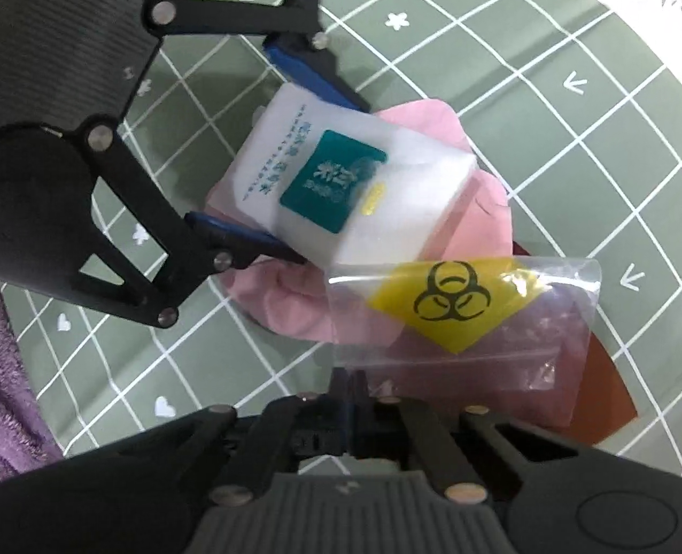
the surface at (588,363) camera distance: 15.2 cm.
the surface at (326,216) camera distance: 15.5 cm.
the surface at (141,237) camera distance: 21.8 cm.
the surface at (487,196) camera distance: 16.7 cm.
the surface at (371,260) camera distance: 15.1 cm.
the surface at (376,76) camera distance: 19.2 cm.
